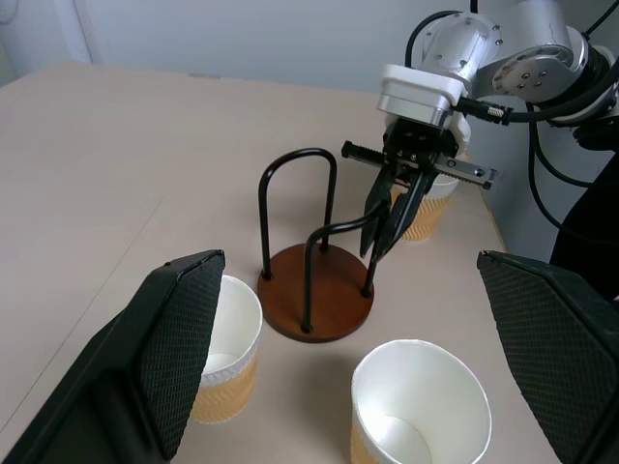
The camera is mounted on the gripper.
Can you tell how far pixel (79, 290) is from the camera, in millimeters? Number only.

347

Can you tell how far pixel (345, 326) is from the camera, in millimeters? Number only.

324

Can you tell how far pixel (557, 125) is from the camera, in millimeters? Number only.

364

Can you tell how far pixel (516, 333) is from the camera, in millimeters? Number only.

85

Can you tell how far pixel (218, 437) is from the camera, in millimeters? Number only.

260

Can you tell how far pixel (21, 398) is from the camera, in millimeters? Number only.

274

